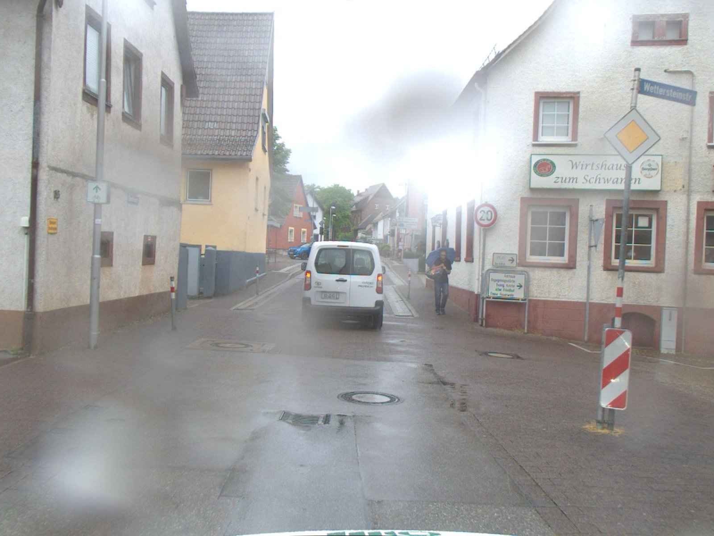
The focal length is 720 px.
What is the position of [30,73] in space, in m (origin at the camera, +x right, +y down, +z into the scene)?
(-4.51, -2.56, 9.88)

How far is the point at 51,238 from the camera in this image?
32.7ft

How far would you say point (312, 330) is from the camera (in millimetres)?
14929

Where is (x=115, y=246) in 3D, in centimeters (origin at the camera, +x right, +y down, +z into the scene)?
(-422, -35, 1256)

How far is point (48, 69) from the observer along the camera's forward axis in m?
9.89

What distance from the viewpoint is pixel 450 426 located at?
745 cm

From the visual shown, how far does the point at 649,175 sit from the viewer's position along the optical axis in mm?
17067

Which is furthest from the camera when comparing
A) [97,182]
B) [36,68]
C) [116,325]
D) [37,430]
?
[116,325]

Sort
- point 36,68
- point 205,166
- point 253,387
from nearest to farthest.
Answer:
1. point 253,387
2. point 36,68
3. point 205,166

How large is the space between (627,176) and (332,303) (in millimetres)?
7766

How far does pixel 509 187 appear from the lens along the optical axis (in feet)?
25.2

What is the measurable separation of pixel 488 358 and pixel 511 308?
1.82 feet

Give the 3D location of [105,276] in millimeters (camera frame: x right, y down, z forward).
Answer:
(-4271, 135, 12143)

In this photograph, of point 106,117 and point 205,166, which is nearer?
point 106,117

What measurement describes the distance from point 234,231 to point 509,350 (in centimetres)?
1943

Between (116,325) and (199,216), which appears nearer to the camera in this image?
(116,325)

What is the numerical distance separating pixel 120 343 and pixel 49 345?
1.45 m

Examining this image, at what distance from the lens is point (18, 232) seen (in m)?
9.91

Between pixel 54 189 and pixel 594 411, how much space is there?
7549 mm

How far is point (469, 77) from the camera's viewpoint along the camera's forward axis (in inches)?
291

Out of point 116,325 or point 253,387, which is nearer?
point 253,387

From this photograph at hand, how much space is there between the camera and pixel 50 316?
10.1m

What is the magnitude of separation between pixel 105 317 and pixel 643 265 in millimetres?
12196
